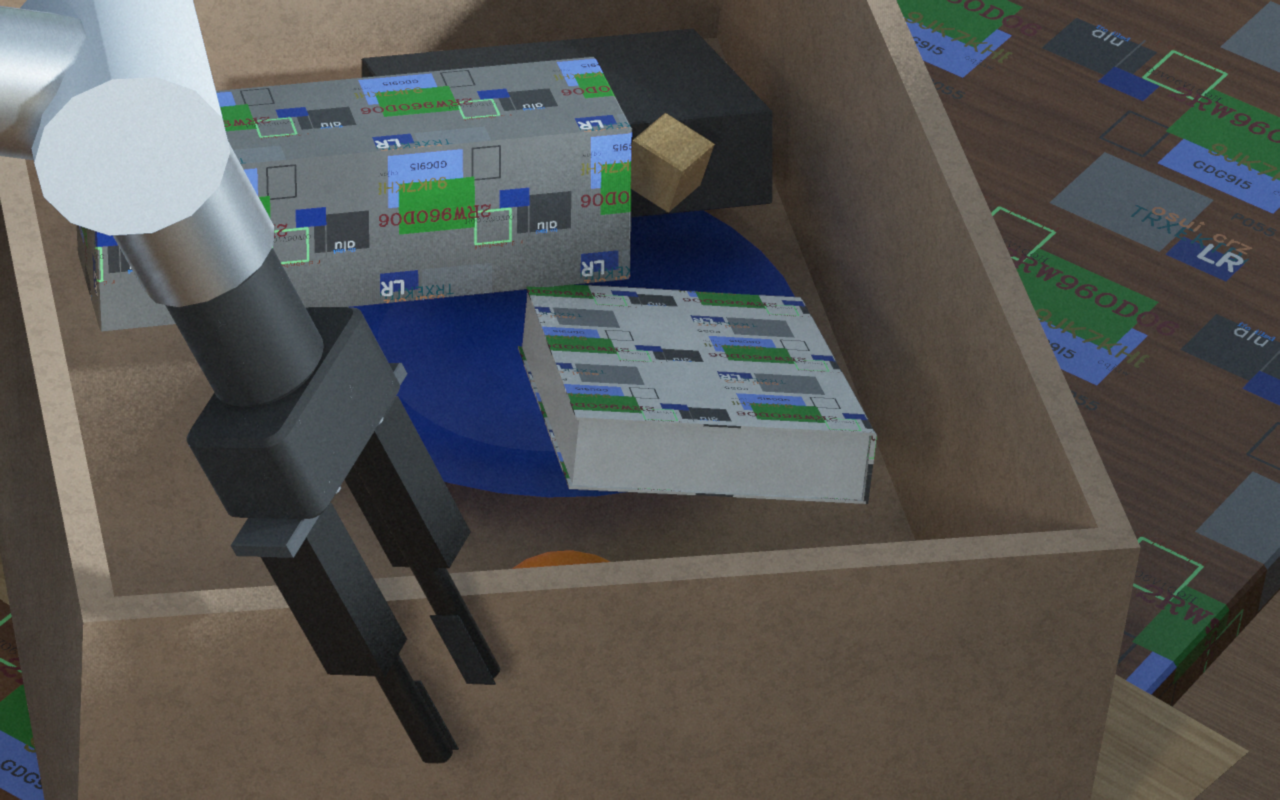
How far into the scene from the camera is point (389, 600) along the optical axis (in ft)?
6.032

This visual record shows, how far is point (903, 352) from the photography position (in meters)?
2.158

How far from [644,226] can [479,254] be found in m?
0.231

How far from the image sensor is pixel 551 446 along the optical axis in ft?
7.149

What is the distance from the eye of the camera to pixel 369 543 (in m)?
2.123

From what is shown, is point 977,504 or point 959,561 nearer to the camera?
point 959,561

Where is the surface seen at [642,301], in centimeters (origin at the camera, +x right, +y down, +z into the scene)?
(0.1, -4.1, 208.5)

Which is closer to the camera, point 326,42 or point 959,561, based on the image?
point 959,561

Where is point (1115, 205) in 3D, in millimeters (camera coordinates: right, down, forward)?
(224, -92, 2372)

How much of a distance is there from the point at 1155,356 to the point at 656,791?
0.453 m

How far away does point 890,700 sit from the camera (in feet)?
6.314

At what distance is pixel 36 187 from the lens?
230.0cm

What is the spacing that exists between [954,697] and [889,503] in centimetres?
25.5

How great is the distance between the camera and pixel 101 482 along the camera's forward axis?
7.016 feet

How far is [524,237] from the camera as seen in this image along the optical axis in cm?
207.6

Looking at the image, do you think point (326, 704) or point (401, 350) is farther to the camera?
point (401, 350)

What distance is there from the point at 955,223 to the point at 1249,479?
0.229 metres
